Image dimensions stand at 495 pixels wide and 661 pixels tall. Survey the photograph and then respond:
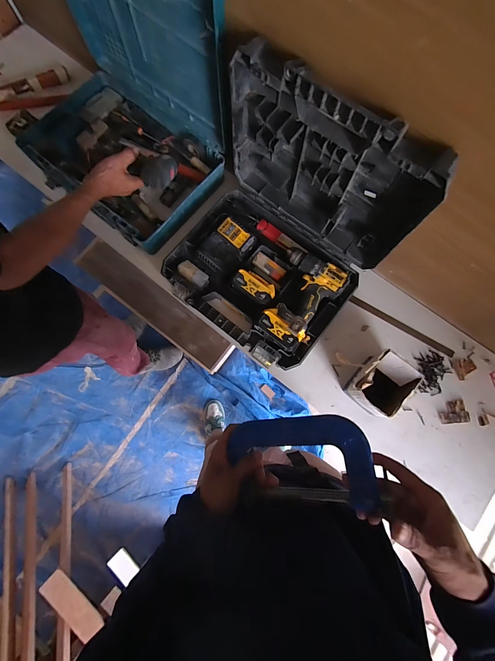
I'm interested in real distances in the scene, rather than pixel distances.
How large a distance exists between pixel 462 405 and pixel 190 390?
1121 mm

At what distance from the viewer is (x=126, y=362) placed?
1108mm

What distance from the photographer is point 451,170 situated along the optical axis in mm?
424

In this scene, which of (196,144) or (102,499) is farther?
(102,499)

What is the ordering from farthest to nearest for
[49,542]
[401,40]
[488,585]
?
[49,542] > [401,40] > [488,585]

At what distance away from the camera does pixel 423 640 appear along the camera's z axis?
351mm

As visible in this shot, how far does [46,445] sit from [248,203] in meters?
1.501

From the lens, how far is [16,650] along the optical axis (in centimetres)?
93.1

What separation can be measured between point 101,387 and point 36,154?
1067 mm

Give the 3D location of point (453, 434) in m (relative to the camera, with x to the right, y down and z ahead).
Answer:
(0.516, 0.259, 0.709)

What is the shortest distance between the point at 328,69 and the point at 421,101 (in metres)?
0.164

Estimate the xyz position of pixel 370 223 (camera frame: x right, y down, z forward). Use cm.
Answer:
(28.0, -24.2, 64.4)

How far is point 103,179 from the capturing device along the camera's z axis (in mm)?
609

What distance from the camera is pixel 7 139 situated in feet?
2.983

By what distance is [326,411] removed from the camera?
2.377 feet

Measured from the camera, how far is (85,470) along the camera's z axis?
1.421 meters

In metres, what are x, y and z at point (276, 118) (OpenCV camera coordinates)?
(0.063, -0.458, 0.615)

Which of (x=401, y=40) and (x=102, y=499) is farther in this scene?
(x=102, y=499)

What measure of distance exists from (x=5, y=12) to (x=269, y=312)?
1365mm

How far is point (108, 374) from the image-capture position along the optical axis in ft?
4.906

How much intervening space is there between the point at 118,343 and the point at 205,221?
50.6 centimetres

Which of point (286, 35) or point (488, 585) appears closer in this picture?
point (488, 585)

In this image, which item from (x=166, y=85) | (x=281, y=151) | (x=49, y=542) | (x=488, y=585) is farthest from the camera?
(x=49, y=542)
